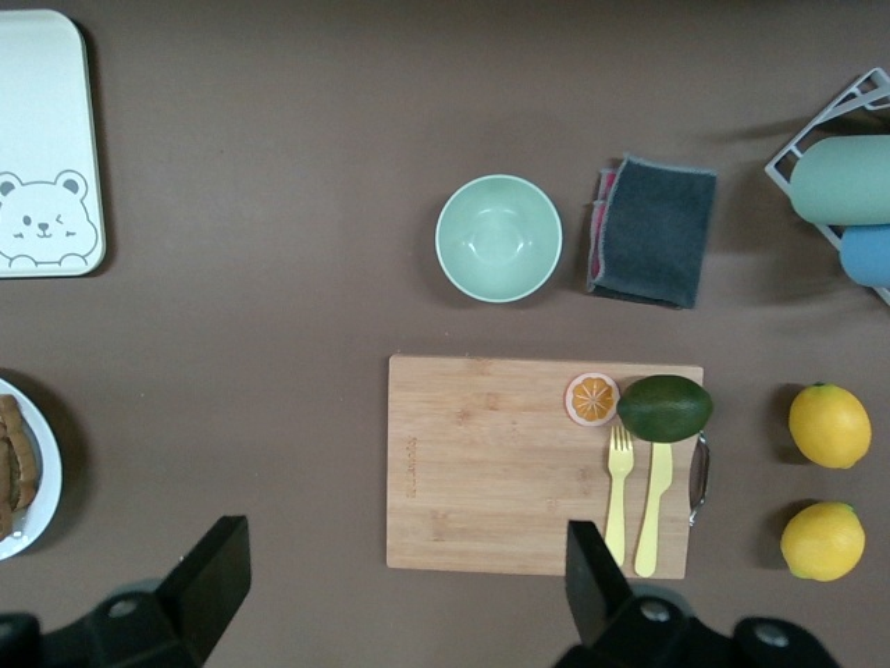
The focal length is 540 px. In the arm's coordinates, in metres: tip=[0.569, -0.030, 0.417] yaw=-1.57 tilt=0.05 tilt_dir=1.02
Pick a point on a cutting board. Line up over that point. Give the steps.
Cutting board: at (492, 469)
Spot straight below the gripper: (452, 359)
Offset right in the picture ≈ 0.042 m
Offset up in the picture ≈ -0.120 m
Picture right, in the arm's axes = (cos(yaw), sin(yaw)) = (cos(-1.57), sin(-1.57)) = (0.001, -1.000)
Picture up, in the arm's axes = (-sin(yaw), cos(yaw)) = (1.000, 0.001)
Move = offset right × picture right + offset up × picture up = 0.042 × (0.001, -1.000) + (-0.120) × (1.000, 0.001) = (-0.120, -0.042) m
Target = tip + move = (0.569, -0.030) + (-0.120, -0.042) = (0.449, -0.072) m
Length of the move = √((-0.120)² + (-0.042)²) = 0.127 m
Lined up before moving (within 0.02 m)? 0.127 ≥ 0.02, so no
